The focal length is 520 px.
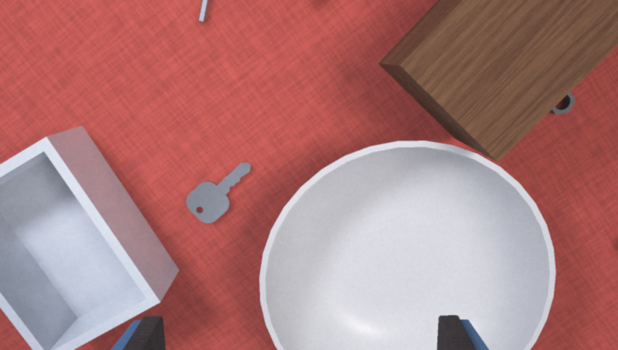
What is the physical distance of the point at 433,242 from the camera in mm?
302

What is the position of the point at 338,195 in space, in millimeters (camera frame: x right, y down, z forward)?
(16, 12, 288)

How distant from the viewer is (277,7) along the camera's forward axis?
27.6 cm

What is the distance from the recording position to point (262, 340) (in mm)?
320

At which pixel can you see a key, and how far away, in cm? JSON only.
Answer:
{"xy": [215, 195], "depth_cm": 29.5}

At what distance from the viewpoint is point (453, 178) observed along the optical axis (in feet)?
0.924

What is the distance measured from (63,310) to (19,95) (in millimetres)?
126

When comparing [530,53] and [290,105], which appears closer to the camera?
[530,53]

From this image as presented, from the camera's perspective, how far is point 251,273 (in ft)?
1.016

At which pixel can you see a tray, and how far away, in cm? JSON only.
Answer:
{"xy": [66, 249], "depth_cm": 30.2}

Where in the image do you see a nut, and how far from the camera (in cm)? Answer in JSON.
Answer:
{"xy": [565, 105], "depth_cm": 28.5}

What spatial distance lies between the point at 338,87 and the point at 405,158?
5.4 centimetres

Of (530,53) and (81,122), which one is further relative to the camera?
(81,122)

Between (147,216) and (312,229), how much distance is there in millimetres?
96

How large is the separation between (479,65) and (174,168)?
0.173m

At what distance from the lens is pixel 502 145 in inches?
8.85

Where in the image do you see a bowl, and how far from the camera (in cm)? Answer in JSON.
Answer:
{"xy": [407, 254], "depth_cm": 30.3}

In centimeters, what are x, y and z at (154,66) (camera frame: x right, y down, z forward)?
(-8.4, -5.9, 28.3)

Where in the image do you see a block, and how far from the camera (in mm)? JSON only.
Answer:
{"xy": [500, 63], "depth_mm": 217}

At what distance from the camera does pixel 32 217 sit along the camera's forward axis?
298 millimetres

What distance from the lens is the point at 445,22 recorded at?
0.213 metres
